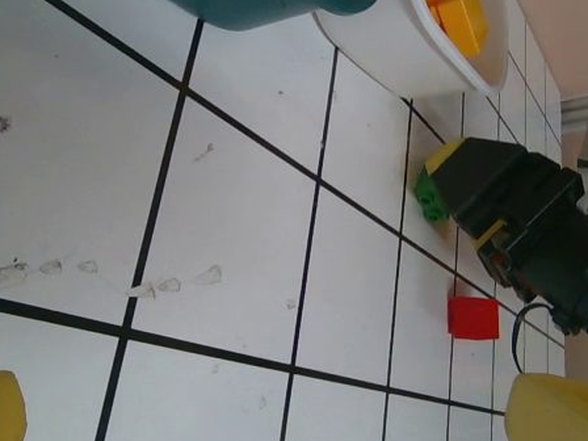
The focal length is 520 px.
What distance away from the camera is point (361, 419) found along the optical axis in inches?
11.88

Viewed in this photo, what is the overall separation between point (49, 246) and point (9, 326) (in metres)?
0.03

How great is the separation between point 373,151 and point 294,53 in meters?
0.09

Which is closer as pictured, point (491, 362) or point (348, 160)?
point (348, 160)

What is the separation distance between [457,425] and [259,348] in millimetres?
246

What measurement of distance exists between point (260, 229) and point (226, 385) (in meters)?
0.07

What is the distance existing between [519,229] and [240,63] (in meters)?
0.19

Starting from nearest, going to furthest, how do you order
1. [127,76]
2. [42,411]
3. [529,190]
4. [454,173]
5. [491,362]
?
[42,411], [127,76], [529,190], [454,173], [491,362]

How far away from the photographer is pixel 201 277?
212 millimetres

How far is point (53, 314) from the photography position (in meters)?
0.16

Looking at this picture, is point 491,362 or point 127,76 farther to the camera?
point 491,362

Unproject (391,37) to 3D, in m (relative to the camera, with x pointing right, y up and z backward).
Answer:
(0.053, 0.100, -0.285)

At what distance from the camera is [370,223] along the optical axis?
0.33m

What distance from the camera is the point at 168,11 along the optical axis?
0.680ft

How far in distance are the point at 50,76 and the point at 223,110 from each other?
81 millimetres

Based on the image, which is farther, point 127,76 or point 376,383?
point 376,383

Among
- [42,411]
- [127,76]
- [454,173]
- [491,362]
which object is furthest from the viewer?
[491,362]

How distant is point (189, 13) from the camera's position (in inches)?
8.54

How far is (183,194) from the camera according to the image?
0.680 feet

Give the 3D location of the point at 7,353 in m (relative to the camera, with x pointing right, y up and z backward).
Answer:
(-0.085, -0.040, -0.148)

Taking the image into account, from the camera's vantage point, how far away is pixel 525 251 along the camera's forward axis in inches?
12.68

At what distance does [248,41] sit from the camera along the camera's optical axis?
0.25 metres

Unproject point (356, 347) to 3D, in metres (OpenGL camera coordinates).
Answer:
(0.035, -0.073, -0.304)
